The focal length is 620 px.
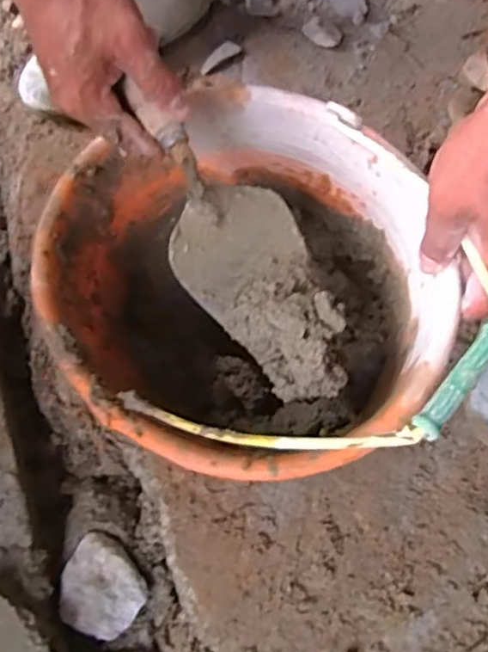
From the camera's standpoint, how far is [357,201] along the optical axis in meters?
0.51

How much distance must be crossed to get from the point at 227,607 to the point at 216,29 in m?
0.68

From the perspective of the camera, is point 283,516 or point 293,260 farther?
point 283,516

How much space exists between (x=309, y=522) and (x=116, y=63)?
1.409 feet

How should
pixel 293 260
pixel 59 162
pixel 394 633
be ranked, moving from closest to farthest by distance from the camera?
pixel 293 260, pixel 394 633, pixel 59 162

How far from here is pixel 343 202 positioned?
0.53 metres

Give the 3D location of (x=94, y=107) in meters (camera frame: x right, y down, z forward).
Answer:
(-0.095, -0.139, 0.399)

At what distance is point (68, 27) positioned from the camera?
1.221 feet

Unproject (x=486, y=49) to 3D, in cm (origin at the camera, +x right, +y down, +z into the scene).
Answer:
(29.2, -33.1, 75.5)

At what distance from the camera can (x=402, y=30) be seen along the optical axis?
2.606 feet

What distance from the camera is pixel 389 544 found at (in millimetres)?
594

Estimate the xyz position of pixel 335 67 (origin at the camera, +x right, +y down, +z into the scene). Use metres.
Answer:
(0.112, -0.314, 0.766)

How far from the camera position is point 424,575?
58.5 centimetres

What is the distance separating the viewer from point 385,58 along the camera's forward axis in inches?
30.34

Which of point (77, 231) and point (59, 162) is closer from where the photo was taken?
point (77, 231)

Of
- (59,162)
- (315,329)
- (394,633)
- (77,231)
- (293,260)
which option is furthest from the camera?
(59,162)

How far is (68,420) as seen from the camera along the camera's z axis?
64.4 cm

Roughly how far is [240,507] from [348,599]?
134mm

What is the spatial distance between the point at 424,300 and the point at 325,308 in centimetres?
8.6

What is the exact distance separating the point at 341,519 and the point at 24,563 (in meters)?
0.30

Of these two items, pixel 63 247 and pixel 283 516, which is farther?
pixel 283 516

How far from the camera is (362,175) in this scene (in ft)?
1.56

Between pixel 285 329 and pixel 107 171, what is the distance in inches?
8.31
